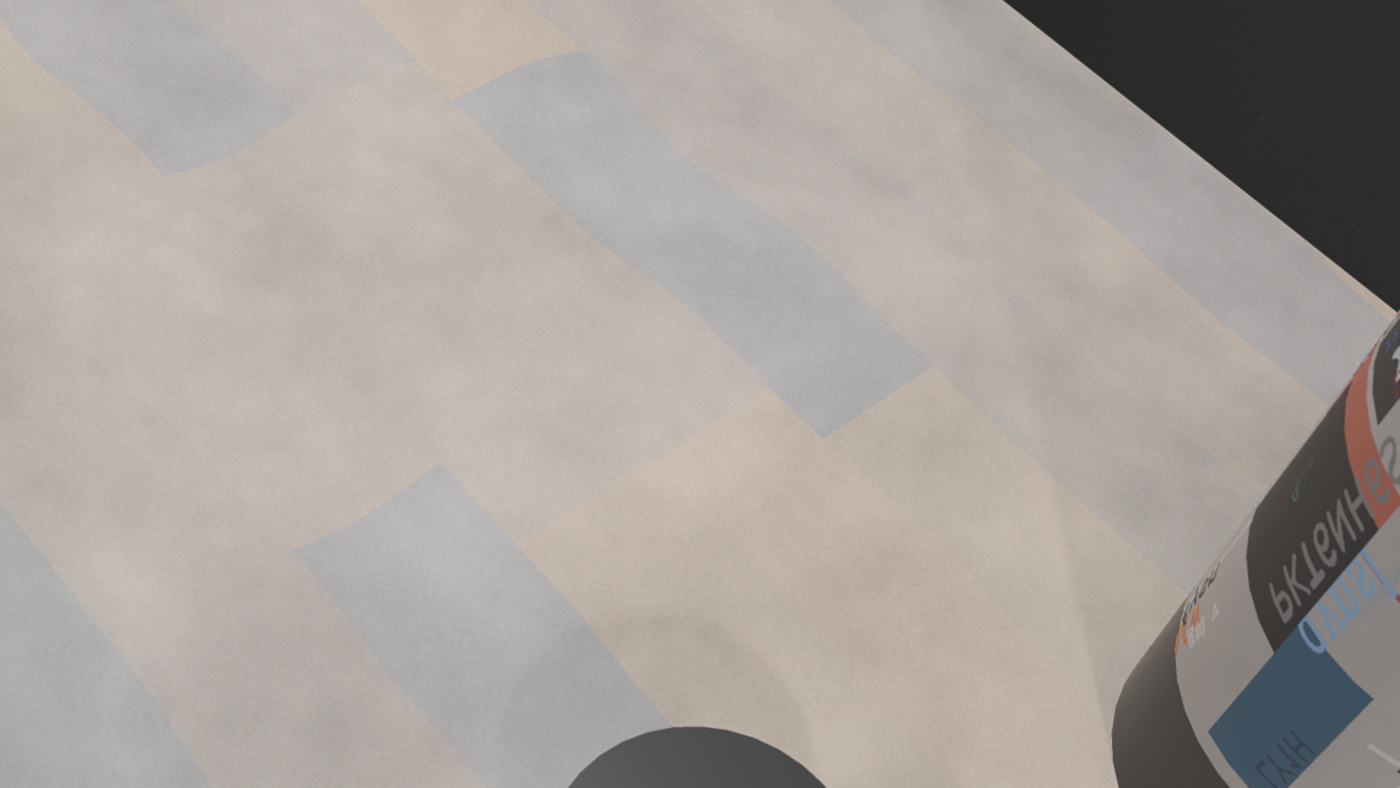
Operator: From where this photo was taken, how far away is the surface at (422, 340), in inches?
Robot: 19.2
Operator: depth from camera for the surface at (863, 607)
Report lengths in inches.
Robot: 18.2
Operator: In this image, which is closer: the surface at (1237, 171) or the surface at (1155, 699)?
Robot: surface at (1155, 699)
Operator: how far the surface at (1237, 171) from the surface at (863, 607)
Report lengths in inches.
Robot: 48.2
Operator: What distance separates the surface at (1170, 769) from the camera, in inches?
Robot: 16.6
